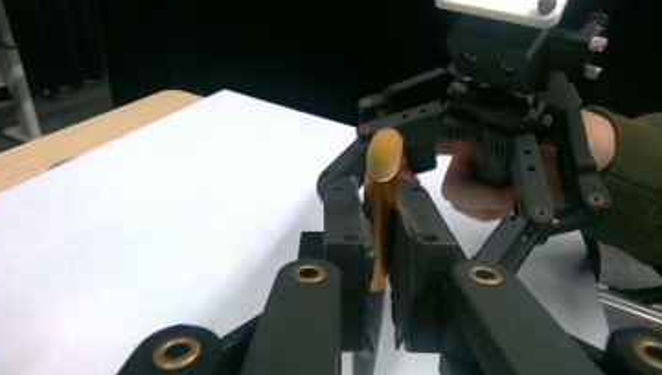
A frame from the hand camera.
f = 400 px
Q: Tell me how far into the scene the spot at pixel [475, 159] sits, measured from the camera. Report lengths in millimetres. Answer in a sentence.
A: The range from the camera to the spot at pixel [475, 159] is 248 millimetres.
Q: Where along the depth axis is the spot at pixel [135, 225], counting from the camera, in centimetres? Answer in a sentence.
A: The camera sees the spot at pixel [135, 225] at a depth of 33.3 centimetres.
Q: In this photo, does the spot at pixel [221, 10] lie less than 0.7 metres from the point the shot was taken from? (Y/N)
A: N
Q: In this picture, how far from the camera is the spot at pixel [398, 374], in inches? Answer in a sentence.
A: The spot at pixel [398, 374] has a depth from the camera of 9.9 inches.
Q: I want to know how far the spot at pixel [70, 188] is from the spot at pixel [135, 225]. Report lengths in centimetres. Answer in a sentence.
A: The real-world distance between the spot at pixel [70, 188] and the spot at pixel [135, 225] is approximately 8.5 centimetres.
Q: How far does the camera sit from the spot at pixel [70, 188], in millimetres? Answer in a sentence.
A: The camera sees the spot at pixel [70, 188] at a depth of 363 millimetres.
